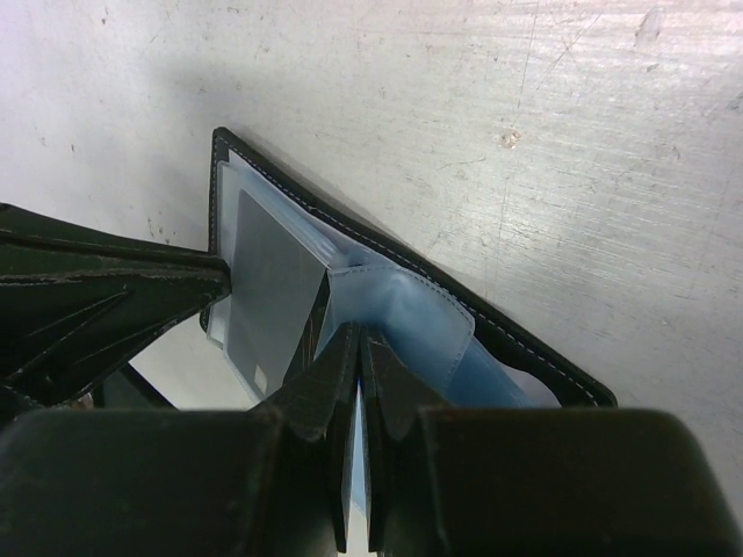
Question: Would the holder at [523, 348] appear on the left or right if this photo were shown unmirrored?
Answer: right

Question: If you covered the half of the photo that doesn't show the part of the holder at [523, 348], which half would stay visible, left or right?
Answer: right

